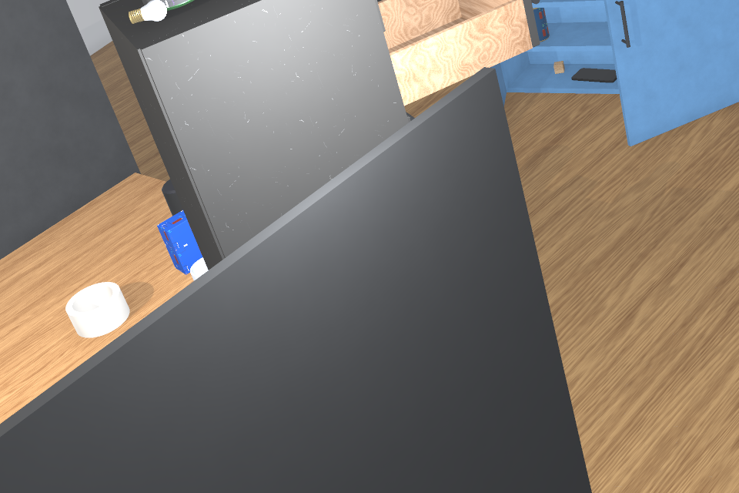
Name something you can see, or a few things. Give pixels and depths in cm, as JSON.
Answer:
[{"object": "bulb", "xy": [148, 12], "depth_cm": 143.4}]

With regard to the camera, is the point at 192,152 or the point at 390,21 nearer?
the point at 192,152

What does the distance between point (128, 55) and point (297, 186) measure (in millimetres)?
287

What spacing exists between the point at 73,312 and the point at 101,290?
0.251ft

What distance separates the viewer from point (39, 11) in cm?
228.1

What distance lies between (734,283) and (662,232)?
29.8 cm

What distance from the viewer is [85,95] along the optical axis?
7.855ft

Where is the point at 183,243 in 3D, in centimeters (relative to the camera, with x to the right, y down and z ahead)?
(-34.1, -0.6, 204.8)

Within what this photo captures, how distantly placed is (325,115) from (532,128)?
212.9 cm

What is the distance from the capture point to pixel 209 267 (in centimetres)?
177.3

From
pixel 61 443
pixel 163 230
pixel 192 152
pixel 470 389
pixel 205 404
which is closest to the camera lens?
pixel 61 443

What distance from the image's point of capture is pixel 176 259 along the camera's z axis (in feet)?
6.785

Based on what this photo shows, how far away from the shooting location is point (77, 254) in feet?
7.413

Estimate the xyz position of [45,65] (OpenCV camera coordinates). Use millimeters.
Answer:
(-672, -376, 2315)

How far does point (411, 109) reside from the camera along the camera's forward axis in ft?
12.794

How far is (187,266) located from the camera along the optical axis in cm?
206.7

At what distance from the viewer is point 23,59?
2.278m

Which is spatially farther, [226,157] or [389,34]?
[389,34]
